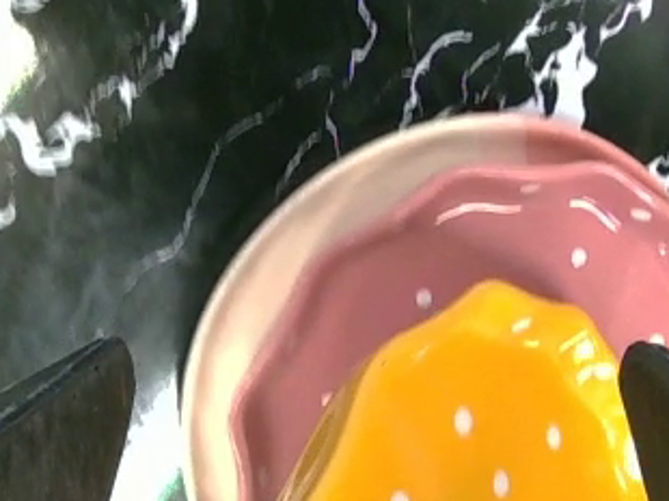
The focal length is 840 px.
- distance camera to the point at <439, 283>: 10.9 in
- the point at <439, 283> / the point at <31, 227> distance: 5.1 in
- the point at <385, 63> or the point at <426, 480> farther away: the point at <385, 63>
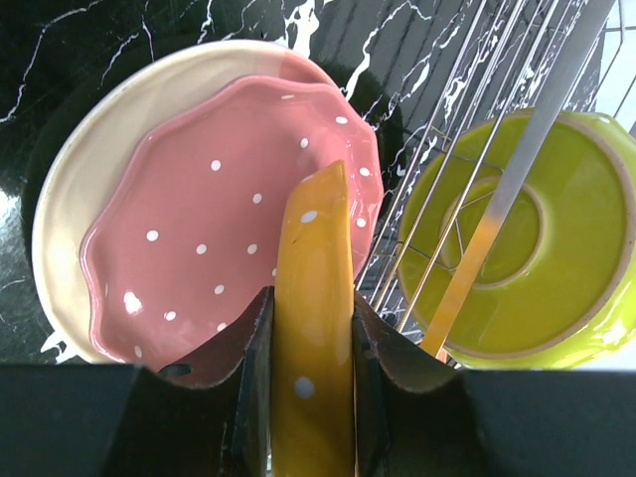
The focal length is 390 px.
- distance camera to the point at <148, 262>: 7.5 in
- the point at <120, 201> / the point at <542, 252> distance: 9.1 in
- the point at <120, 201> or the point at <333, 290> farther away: the point at <120, 201>
